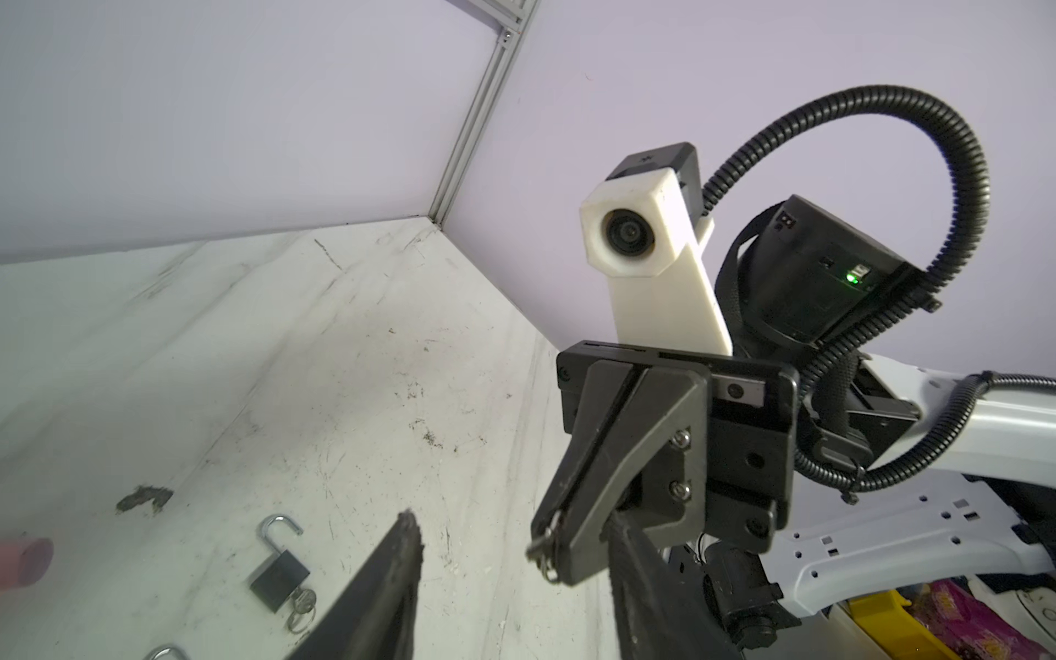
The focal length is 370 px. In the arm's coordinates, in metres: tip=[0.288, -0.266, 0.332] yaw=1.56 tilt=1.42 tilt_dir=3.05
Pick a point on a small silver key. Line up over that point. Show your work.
Small silver key: pixel (543, 551)
Spot straight below the gripper: below the picture
Offset right in the picture ≈ 0.017 m
Offset up in the picture ≈ 0.007 m
Picture right, in the arm's axes = (cos(yaw), sin(yaw)) = (cos(1.56), sin(1.56)) = (0.011, 1.000)
Picture up, in the arm's axes = (-sin(yaw), cos(yaw)) = (-1.000, 0.011)
Move = offset right × picture right + offset up × picture up = 0.017 × (0.011, 1.000) + 0.007 × (-1.000, 0.011) = (-0.007, 0.017) m
Target = tip + move = (0.288, -0.266) + (-0.007, 0.017) = (0.281, -0.249) m
Length of the move = √((-0.007)² + 0.017²) = 0.018 m
Already lined up (within 0.02 m)? 0.018 < 0.02, so yes
